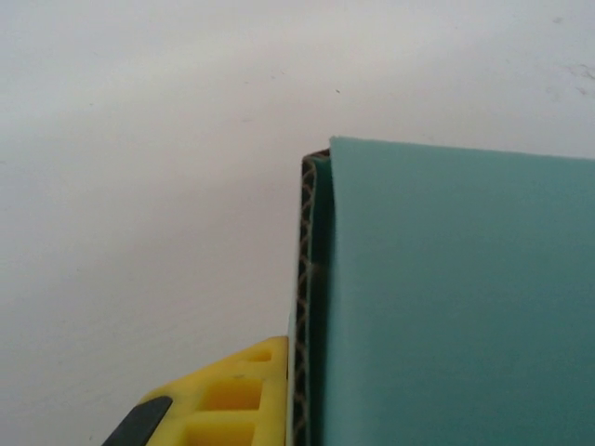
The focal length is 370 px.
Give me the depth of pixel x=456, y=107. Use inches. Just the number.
7.1
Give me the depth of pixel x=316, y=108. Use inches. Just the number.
7.0
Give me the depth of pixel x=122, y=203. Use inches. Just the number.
6.0
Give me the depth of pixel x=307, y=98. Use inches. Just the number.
7.1
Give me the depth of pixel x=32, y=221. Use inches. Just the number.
5.8
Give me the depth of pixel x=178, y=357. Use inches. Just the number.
5.0
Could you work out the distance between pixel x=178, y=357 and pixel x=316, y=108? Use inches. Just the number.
5.0
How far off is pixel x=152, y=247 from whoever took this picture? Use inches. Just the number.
5.7
